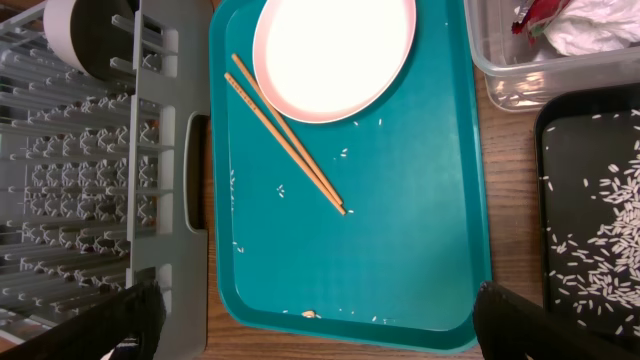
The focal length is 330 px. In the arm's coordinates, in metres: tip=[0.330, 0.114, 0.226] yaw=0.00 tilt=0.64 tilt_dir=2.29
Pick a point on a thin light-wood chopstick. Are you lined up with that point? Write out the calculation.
Thin light-wood chopstick: pixel (234, 84)
Spot straight below the gripper: (427, 226)
Error right in the picture ≈ -0.234 m
Error up in the picture ≈ 0.167 m
Picture right, in the arm's axes = (cos(yaw), sin(yaw)) = (cos(0.00), sin(0.00)) = (1.000, 0.000)
Picture up, in the arm's axes = (-sin(yaw), cos(yaw)) = (0.000, 1.000)
Move = error right × picture right + error up × picture up = -0.234 × (1.000, 0.000) + 0.167 × (0.000, 1.000) = (-0.234, 0.167) m
Goal = tip + move = (0.330, 0.114) + (-0.234, 0.167) = (0.096, 0.281) m
Length of the move = √((-0.234)² + 0.167²) = 0.287 m
Lined up (within 0.02 m)? 0.287 ≥ 0.02, so no
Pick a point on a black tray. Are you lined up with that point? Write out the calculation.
Black tray: pixel (590, 143)
Spot straight below the gripper: (427, 226)
Error right in the picture ≈ 0.122 m
Error up in the picture ≈ 0.070 m
Picture right, in the arm's axes = (cos(yaw), sin(yaw)) = (cos(0.00), sin(0.00)) = (1.000, 0.000)
Picture up, in the arm's axes = (-sin(yaw), cos(yaw)) = (0.000, 1.000)
Move = error right × picture right + error up × picture up = 0.122 × (1.000, 0.000) + 0.070 × (0.000, 1.000) = (0.122, 0.070) m
Goal = tip + move = (0.330, 0.114) + (0.122, 0.070) = (0.452, 0.184) m
Length of the move = √(0.122² + 0.070²) = 0.141 m
Lined up (within 0.02 m)? 0.141 ≥ 0.02, so no
